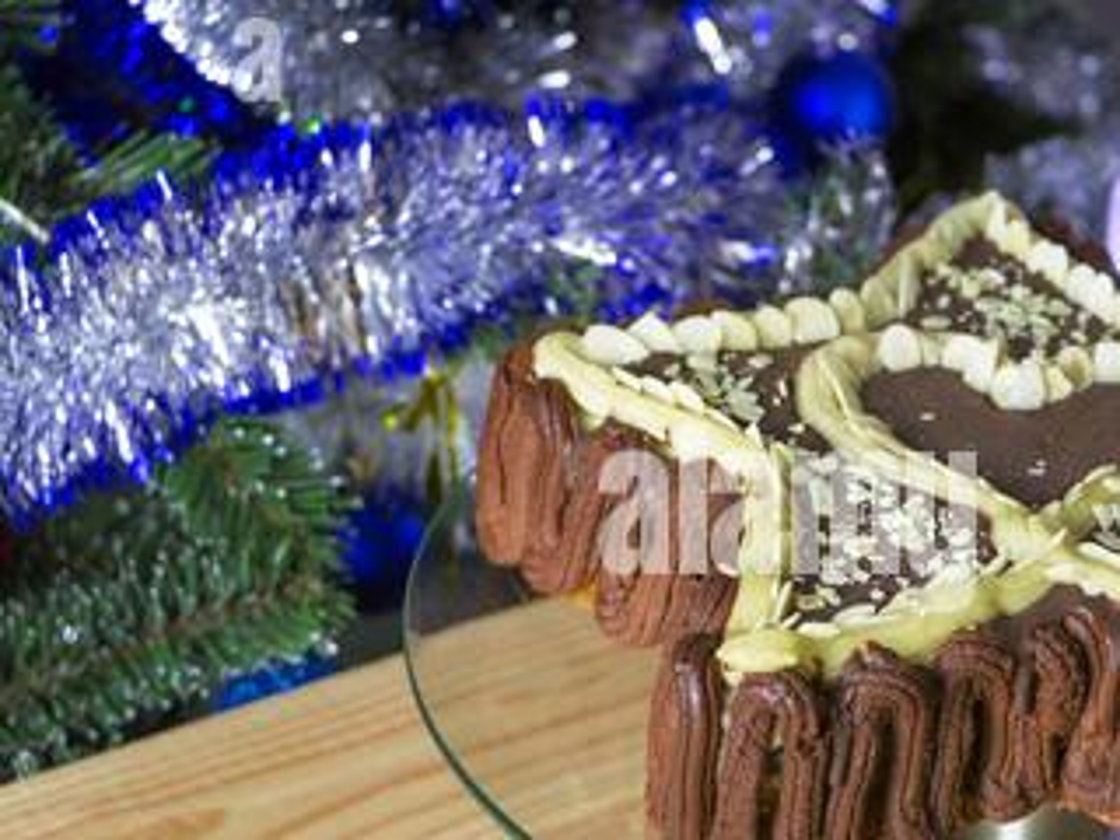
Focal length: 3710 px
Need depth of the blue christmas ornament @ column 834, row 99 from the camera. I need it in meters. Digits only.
1.299

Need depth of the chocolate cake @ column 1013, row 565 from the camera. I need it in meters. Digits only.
0.952

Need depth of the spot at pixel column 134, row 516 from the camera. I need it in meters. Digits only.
1.225

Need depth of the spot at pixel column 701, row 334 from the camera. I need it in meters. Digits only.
1.038

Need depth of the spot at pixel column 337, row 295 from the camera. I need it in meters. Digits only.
1.168

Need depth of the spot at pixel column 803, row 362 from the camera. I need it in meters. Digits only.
1.030

